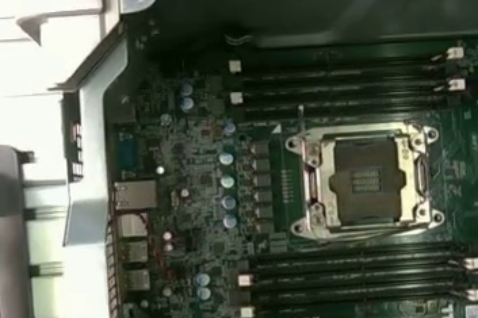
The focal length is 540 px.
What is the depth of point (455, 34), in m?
0.352
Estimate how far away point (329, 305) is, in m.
0.355
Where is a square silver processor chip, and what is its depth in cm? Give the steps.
Position in the image: (363, 171)
Edge pixels: (303, 186), (426, 178)
Size in pixels = sqrt((426 - 303)^2 + (186 - 178)^2) = 123 px
Actual size ≈ 8.2 cm
Distance from the camera = focal length * actual size / size in pixels = 540 * 8.2 / 123 = 36.0 cm
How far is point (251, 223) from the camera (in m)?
0.354
